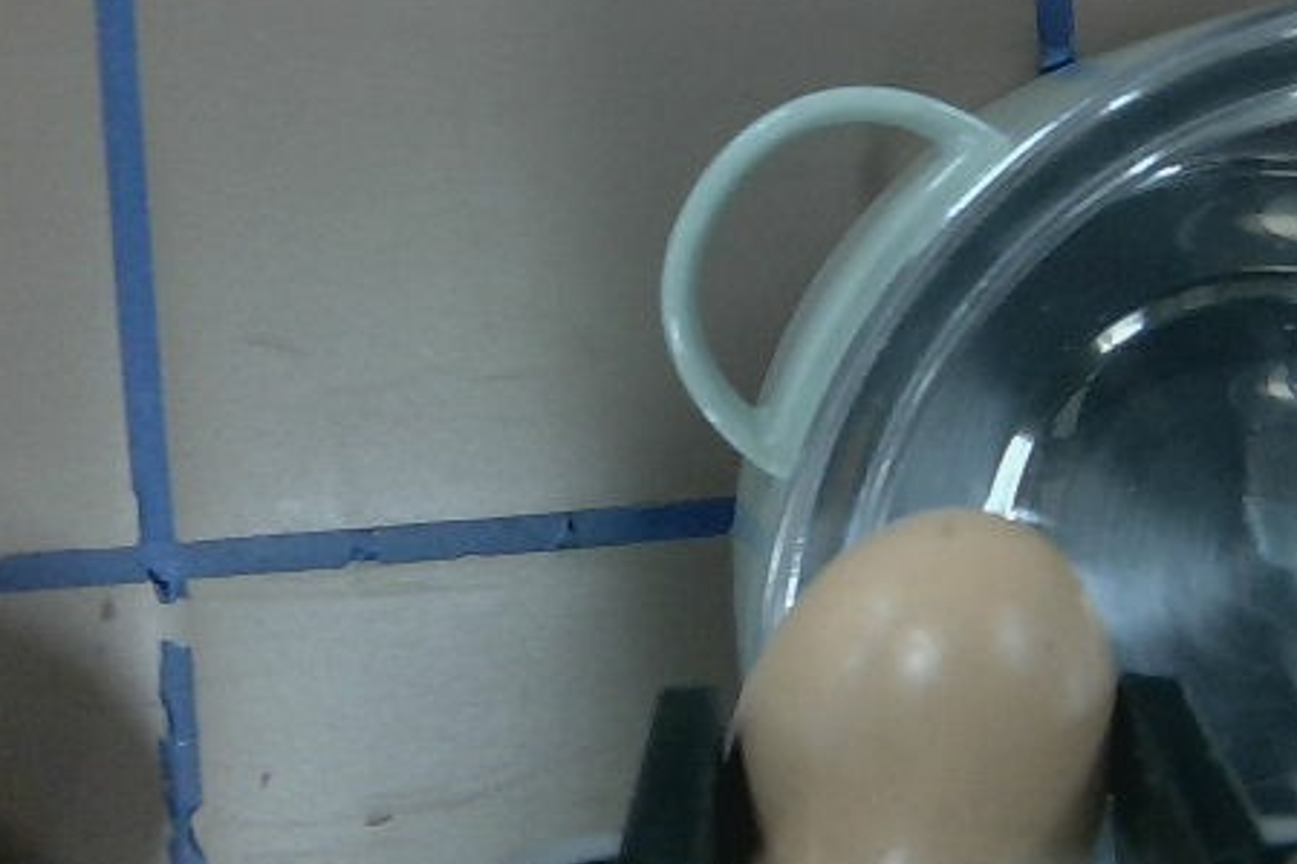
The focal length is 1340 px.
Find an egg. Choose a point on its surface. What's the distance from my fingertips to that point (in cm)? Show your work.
Where the fingertips would meet: at (914, 768), depth ≈ 16.0 cm
Egg: at (922, 718), depth ≈ 13.9 cm
Forward = object depth − fingertip depth = 13.9 − 16.0 = -2.1 cm
Right of the fingertips ≈ -0.1 cm
Down from the fingertips ≈ -1.3 cm
Distance = √(forward² + right² + down²) = √((-2.1)² + (-0.1)² + (-1.3)²) = 2.5 cm
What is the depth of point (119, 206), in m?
0.348
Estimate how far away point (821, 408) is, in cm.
22.5
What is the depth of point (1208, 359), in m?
0.327
